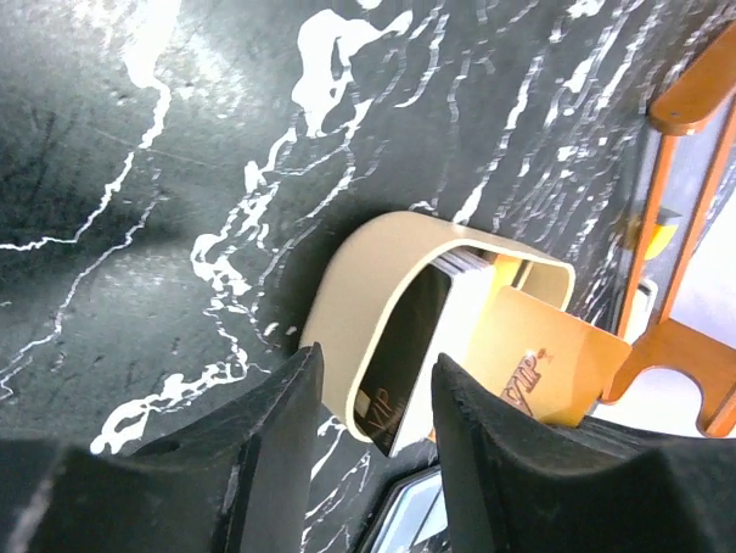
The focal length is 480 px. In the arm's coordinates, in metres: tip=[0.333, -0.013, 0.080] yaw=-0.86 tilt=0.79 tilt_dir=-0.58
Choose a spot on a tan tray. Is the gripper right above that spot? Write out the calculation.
Tan tray: at (377, 262)
Going straight down, the gripper lands at: (263, 271)
Gap right in the image ≈ 0.032 m
Gap up in the image ≈ 0.004 m
Image right, in the arm's axes = (cos(yaw), sin(yaw)) = (cos(-0.86), sin(-0.86)) = (0.652, -0.758)
Image up, in the arm's axes = (-sin(yaw), cos(yaw)) = (0.758, 0.652)
Move = gap right × image right + gap up × image up = 0.032 × (0.652, -0.758) + 0.004 × (0.758, 0.652) = (0.024, -0.022) m
Target = tip + move = (0.333, -0.013) + (0.024, -0.022) = (0.357, -0.035) m
Distance to move = √(0.024² + (-0.022)²) = 0.033 m
Lined up (within 0.02 m)? 0.033 ≥ 0.02, so no
